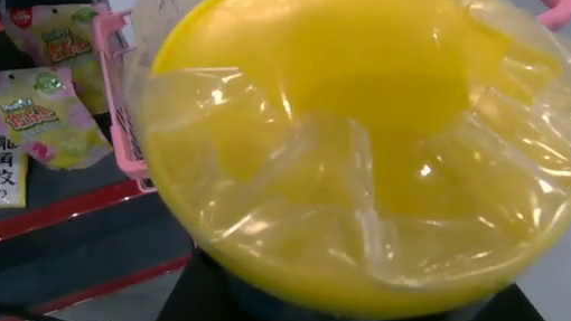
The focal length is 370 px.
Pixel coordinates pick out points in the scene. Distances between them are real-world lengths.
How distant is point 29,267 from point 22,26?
687mm

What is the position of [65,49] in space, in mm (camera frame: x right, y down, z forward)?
(-395, -199, 687)

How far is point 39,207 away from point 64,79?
260mm

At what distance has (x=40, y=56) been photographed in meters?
0.693

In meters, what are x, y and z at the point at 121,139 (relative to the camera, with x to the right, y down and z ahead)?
(-0.219, -0.028, 0.506)

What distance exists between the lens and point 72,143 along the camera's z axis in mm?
674

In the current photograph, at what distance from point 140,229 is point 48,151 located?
1.482ft

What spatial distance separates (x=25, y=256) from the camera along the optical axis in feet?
3.401

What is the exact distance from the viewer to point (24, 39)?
26.50 inches

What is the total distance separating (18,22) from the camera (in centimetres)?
65.6

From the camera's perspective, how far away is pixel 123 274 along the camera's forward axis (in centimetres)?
102.6

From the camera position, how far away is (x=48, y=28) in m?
0.667

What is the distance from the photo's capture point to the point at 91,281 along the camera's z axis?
1.017 meters

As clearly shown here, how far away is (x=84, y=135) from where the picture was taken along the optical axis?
2.205 feet

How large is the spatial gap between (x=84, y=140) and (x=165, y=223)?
0.456 m

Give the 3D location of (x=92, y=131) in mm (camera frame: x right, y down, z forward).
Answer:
(-343, -51, 674)

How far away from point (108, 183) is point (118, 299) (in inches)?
22.07

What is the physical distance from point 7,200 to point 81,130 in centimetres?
18.9
